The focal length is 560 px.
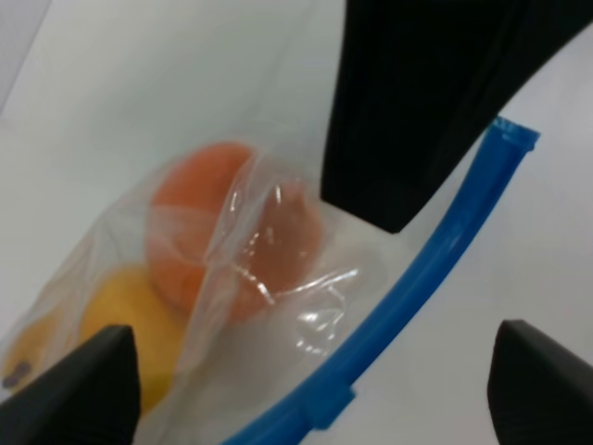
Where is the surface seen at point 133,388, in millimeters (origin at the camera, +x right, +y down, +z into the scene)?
(-36, 35, 120)

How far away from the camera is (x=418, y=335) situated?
0.210m

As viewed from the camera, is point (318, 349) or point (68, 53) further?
point (68, 53)

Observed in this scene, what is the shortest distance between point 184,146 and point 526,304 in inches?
7.34

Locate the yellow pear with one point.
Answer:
[146, 317]

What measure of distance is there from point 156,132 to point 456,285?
0.187 m

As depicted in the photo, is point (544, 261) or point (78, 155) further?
point (78, 155)

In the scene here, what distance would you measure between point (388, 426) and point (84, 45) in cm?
30.8

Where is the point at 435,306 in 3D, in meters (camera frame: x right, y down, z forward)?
(0.050, 0.030, 0.211)

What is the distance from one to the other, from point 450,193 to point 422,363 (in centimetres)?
6.8

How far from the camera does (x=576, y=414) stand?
9.0cm

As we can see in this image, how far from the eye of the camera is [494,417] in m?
0.123

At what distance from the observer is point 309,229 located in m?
0.243

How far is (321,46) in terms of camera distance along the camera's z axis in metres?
0.284

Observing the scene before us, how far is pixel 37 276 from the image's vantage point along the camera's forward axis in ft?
1.014

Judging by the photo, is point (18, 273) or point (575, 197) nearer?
point (575, 197)

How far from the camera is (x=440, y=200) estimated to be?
225mm

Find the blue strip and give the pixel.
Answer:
(435, 255)

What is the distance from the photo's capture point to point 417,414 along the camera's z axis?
0.658 ft
